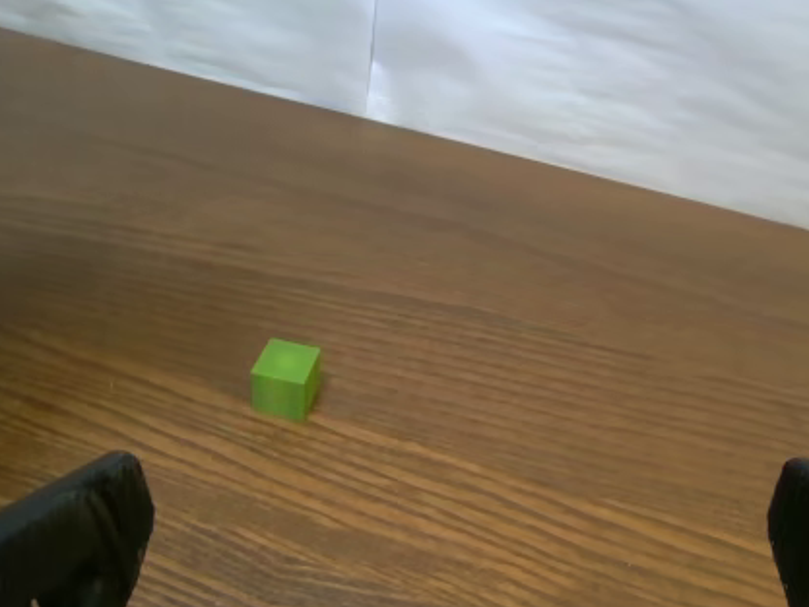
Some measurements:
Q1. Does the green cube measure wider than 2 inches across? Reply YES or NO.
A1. NO

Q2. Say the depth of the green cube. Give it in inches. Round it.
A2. 12 inches

